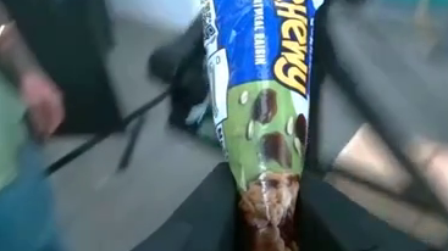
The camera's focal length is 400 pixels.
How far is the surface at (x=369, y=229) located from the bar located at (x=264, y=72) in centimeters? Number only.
4.3
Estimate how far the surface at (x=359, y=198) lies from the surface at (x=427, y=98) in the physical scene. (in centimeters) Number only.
29.3
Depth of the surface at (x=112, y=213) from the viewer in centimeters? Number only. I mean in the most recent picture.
185.9
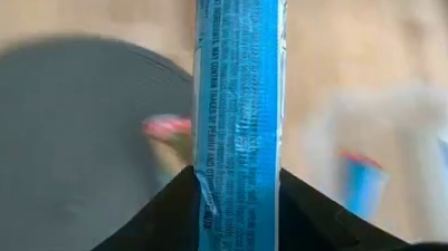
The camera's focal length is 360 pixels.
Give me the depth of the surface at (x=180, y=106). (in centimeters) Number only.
39.2
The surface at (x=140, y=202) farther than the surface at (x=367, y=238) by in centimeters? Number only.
29.8
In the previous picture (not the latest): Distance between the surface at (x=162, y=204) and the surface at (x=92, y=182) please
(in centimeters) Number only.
44.4
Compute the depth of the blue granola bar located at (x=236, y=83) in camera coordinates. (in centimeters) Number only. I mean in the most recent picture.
8.9
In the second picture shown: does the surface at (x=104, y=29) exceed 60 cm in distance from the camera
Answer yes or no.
no
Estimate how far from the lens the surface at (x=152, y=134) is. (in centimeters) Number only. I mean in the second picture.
37.2
